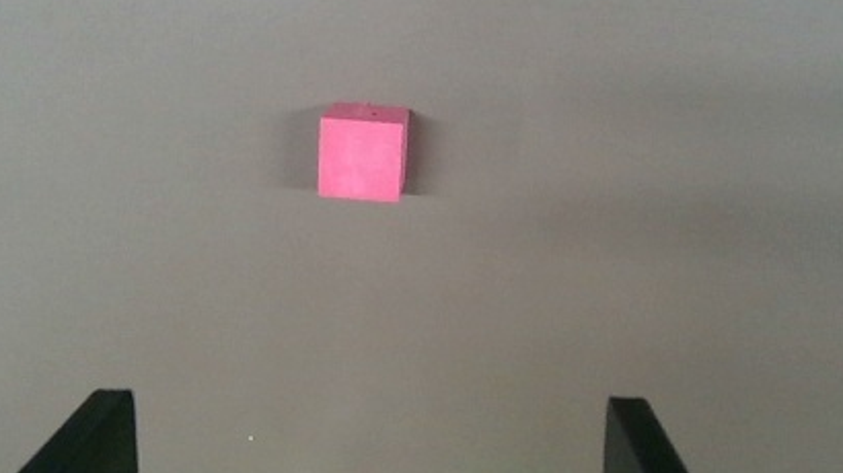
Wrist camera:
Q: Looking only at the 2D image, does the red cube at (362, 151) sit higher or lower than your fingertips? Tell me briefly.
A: In the 2D image, the red cube at (362, 151) appears higher than the fingertips.
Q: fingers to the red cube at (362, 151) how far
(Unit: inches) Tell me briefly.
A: About 16.3in straight-line.
